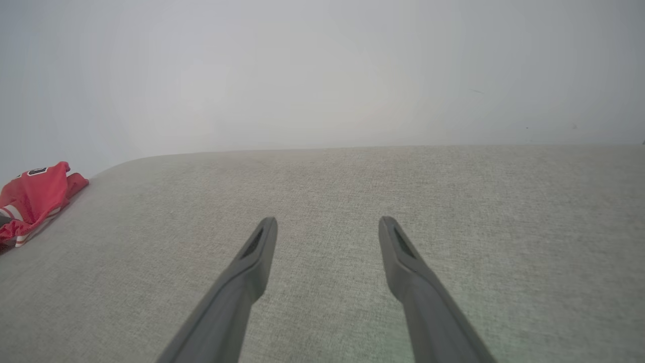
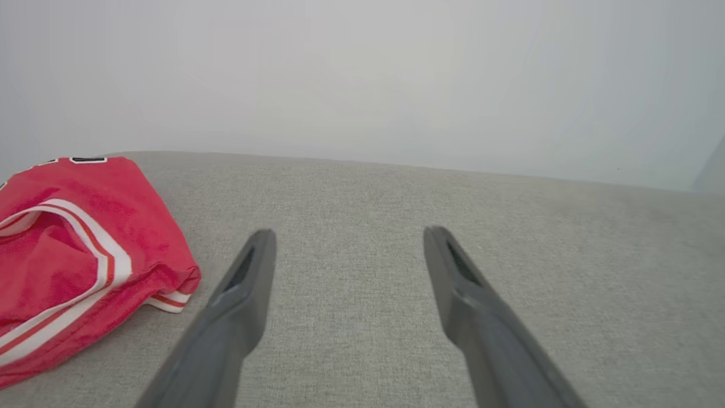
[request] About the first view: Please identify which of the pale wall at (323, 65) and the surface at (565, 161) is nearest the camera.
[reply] The surface at (565, 161).
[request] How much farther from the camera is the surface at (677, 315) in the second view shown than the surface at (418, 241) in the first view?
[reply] 10.3 cm.
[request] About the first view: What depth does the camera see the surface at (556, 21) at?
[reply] Approx. 30.7 cm.
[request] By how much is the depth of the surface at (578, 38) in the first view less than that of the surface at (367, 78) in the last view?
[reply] 23.0 cm.
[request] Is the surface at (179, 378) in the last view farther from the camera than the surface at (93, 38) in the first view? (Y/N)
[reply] N.
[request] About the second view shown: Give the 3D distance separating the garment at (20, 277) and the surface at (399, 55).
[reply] Approx. 47.8 cm.
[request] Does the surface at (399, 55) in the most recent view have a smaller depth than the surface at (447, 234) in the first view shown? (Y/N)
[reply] N.
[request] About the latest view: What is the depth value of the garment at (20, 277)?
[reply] Approx. 20.2 cm.
